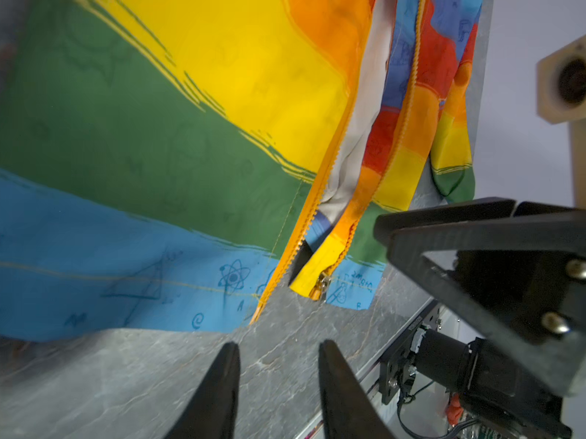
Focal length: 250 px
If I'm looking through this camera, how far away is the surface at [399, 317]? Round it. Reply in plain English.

The distance between the lens and the surface at [399, 317] is 14 inches.

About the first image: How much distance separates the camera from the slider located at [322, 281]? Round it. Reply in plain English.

The slider located at [322, 281] lies at roughly 8 inches from the camera.

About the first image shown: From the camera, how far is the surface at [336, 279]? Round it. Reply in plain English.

The depth of the surface at [336, 279] is 8 inches.

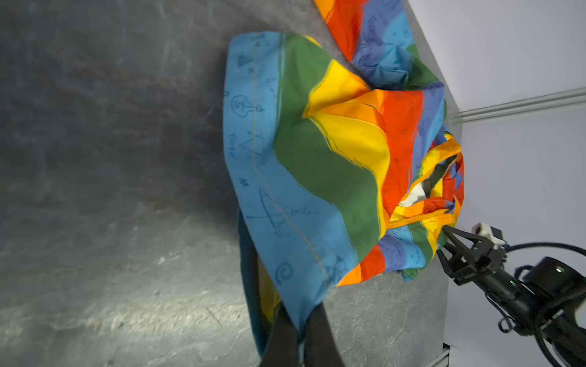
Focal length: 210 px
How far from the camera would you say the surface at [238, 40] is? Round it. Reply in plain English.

Relative to the camera, the surface at [238, 40] sits at a depth of 7 inches.

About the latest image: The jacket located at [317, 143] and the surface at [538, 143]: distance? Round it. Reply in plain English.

From the jacket located at [317, 143] to the surface at [538, 143] it is 34 inches.

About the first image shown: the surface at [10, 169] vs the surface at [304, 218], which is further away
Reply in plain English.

Between the surface at [304, 218] and the surface at [10, 169], the one that lies farther from the camera is the surface at [304, 218].

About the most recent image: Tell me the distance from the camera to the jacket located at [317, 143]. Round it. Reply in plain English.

The distance from the camera to the jacket located at [317, 143] is 6 inches.

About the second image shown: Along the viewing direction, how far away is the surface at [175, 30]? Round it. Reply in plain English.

The surface at [175, 30] sits 6 inches from the camera.

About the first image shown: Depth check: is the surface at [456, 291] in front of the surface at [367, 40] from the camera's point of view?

yes

